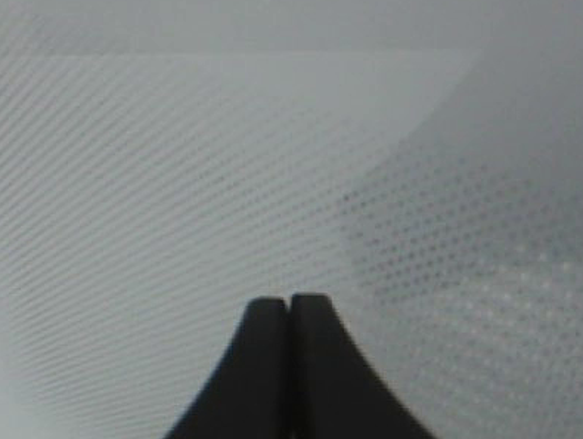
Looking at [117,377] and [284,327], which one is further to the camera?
[117,377]

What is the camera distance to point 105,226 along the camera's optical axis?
0.569 ft

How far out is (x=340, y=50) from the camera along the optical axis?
0.117 m

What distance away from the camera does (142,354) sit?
195mm

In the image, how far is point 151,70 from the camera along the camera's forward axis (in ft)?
0.456

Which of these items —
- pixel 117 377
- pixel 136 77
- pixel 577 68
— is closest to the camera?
pixel 577 68

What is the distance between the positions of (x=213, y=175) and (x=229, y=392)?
64 mm

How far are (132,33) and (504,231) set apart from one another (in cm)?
7.7

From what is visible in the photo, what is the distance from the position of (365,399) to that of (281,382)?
0.013 m

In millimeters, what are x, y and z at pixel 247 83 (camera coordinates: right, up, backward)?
(-8, 24, -130)

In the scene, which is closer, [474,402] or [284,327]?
[284,327]

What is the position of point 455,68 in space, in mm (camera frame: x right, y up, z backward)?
(25, 23, -109)

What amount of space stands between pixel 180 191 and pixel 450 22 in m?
0.070

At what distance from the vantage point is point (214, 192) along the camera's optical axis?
148mm

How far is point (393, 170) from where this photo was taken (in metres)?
0.123

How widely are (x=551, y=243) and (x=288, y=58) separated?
5.2cm

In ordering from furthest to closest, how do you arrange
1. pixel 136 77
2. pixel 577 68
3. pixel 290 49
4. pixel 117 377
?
pixel 117 377 → pixel 136 77 → pixel 290 49 → pixel 577 68

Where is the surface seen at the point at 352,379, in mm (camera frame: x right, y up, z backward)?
(7, -20, -91)

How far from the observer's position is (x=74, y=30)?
0.143 m

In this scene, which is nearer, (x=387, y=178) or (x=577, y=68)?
(x=577, y=68)

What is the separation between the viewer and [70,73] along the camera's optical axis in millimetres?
151

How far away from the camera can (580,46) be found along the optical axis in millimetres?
98

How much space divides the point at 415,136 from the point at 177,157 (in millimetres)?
53
